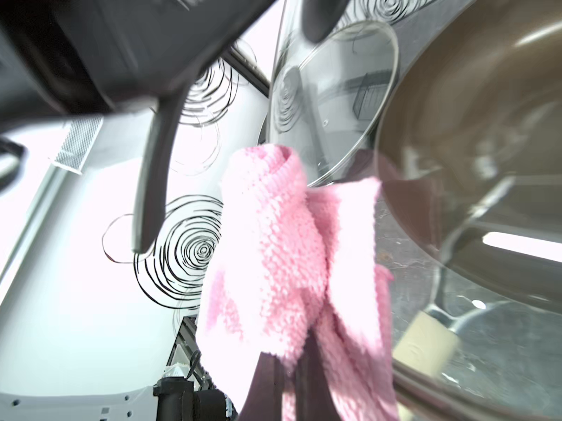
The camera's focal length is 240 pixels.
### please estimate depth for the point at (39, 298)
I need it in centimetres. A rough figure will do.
52 cm

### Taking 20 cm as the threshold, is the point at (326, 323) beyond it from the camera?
no

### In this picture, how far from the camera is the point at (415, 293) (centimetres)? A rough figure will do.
27 cm

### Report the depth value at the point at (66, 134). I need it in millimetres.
494 mm

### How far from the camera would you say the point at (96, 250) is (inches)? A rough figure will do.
23 in

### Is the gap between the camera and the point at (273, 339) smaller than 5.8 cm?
no

